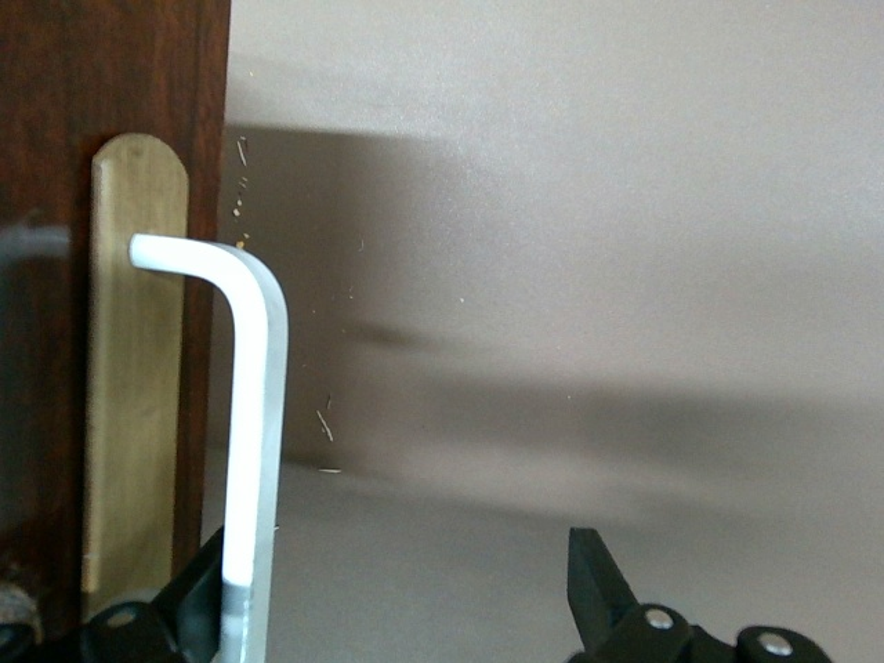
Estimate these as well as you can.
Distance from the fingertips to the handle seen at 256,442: 7.2 cm.
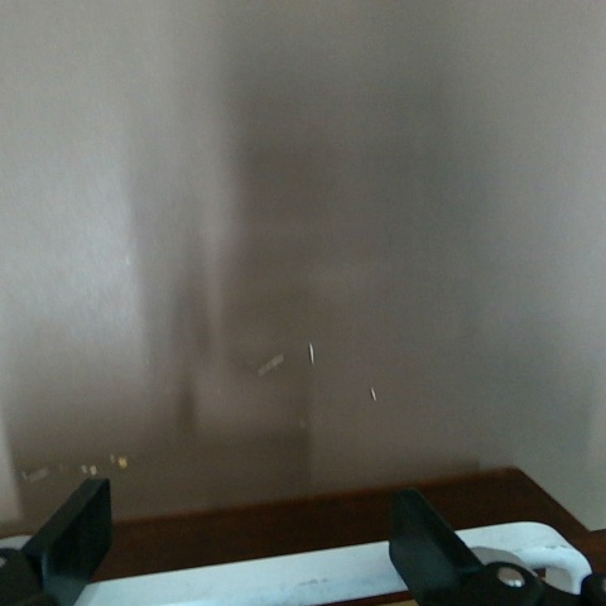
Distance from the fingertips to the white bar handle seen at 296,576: 3.1 cm.
